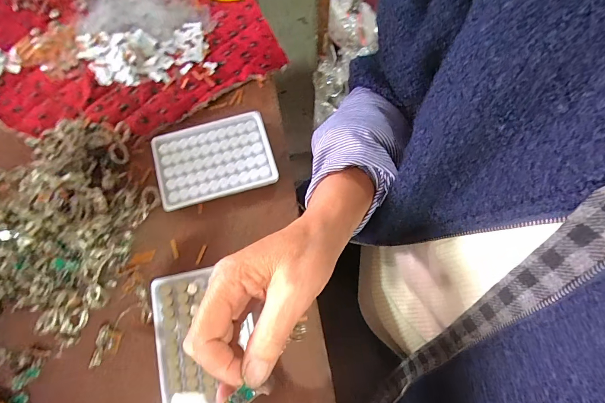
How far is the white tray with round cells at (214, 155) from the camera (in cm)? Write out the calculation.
Edge pixels: (156, 177), (271, 146)
Real size ≈ 13.8 cm
Apparent size = √((271 − 156)² + (177 − 146)²) = 119 px
Focal length ≈ 320 px
Depth = focal length × real size / apparent size = 320 × 13.8 / 119 = 37.1 cm
